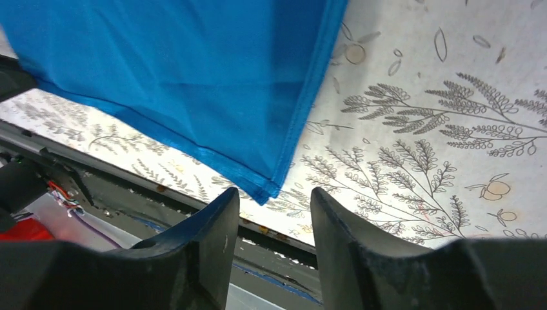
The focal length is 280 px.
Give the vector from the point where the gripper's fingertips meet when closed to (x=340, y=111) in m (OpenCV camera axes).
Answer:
(0.036, -0.044, 0.002)

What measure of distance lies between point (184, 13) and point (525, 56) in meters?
0.158

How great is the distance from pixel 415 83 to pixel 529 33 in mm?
40

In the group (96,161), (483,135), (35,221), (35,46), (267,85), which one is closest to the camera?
(483,135)

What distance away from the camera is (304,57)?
138 mm

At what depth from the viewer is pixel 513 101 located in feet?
0.375

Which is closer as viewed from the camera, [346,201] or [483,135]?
[483,135]

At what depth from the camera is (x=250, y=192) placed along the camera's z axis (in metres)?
0.219

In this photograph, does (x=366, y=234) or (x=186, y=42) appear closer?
(x=366, y=234)

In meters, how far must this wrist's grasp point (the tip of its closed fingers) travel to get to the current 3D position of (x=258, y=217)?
0.109

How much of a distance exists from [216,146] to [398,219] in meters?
0.136

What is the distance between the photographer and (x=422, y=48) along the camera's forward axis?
11.7 centimetres

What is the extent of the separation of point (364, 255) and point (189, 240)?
0.046m

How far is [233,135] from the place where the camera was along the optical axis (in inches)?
7.63

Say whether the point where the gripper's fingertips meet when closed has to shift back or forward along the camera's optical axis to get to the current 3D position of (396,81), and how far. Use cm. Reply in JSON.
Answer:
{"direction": "back", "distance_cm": 2.0}

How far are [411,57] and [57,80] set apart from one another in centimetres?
26.8

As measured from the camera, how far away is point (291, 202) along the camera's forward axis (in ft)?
0.715

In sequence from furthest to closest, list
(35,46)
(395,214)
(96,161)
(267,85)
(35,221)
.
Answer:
(35,221) → (96,161) → (35,46) → (395,214) → (267,85)

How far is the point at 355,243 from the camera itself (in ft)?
0.242

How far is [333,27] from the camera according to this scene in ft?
0.408

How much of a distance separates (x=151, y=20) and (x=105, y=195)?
0.300m

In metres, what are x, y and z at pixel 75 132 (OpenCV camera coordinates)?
(-0.221, -0.029, 0.305)

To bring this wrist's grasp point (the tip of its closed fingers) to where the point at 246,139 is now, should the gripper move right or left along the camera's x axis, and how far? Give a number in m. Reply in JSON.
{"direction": "left", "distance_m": 0.020}

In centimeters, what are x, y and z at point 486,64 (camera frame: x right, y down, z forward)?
(8.4, -3.8, 11.1)

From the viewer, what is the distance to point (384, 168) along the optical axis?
16.2 centimetres

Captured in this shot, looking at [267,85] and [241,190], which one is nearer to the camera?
[267,85]

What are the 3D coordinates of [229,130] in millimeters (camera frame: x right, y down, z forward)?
(-32, -19, 193)
